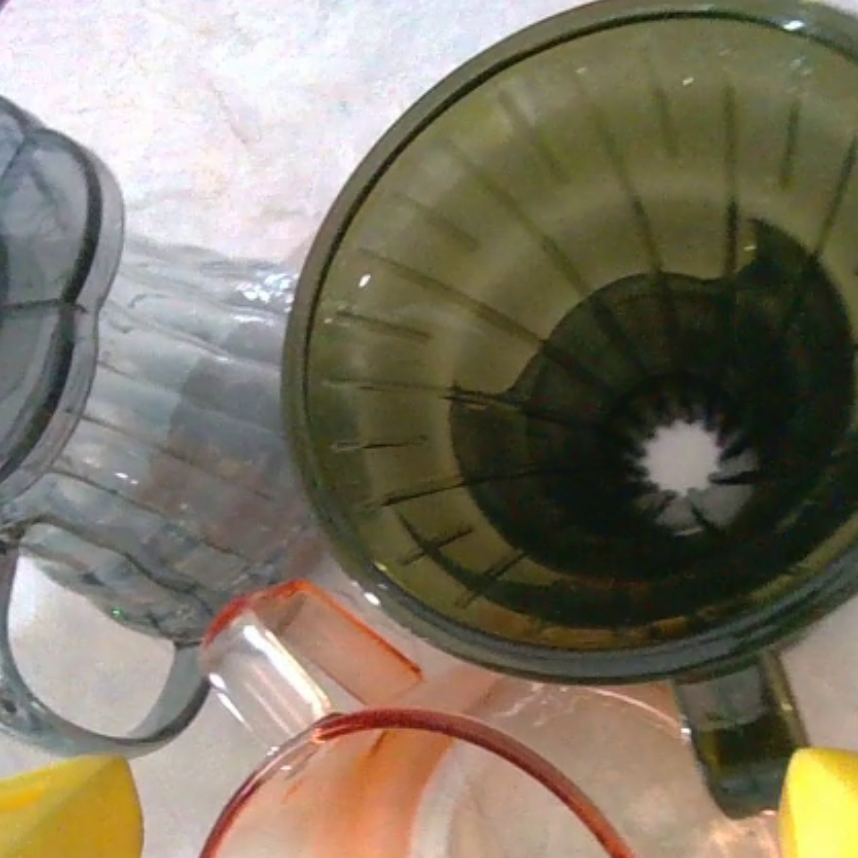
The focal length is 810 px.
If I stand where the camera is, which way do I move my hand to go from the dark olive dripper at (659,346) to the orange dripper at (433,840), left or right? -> Left.
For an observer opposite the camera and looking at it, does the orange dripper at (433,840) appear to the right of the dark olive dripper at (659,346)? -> Yes.
